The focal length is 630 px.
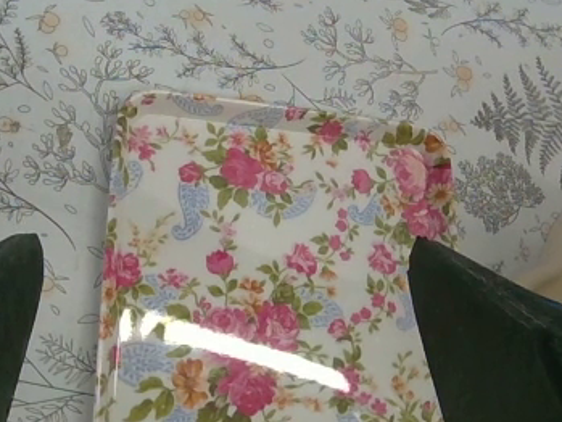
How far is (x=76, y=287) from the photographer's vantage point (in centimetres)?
32.9

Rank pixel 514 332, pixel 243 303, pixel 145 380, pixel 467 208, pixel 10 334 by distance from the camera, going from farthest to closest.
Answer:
pixel 467 208
pixel 243 303
pixel 145 380
pixel 10 334
pixel 514 332

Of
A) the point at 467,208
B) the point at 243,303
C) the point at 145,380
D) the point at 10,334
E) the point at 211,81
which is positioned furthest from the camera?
the point at 467,208

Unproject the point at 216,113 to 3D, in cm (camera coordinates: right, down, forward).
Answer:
(-3.8, -5.8, 37.0)

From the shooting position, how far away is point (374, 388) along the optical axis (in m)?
0.38

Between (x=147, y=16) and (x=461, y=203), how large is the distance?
0.777 ft

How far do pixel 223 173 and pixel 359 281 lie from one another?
0.10 meters

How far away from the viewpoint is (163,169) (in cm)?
35.6

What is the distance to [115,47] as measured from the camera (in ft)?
1.19

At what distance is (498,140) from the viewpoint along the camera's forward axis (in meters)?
0.45

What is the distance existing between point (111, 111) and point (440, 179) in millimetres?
211

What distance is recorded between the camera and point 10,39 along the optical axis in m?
0.34

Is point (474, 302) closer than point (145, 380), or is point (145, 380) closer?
point (474, 302)

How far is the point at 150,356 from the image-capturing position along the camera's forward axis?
33.3 centimetres

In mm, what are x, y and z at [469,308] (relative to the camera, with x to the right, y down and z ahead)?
(34, 17, 118)

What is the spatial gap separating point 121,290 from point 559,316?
0.27m

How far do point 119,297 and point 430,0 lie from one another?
0.30 meters

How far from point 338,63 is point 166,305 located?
0.20m

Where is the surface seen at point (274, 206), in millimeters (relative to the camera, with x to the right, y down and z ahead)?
(-4, -3, 376)

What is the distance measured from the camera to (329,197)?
391mm

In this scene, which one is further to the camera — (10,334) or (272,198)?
(272,198)

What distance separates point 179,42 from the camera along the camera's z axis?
1.246 ft

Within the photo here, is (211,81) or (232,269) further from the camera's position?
(211,81)
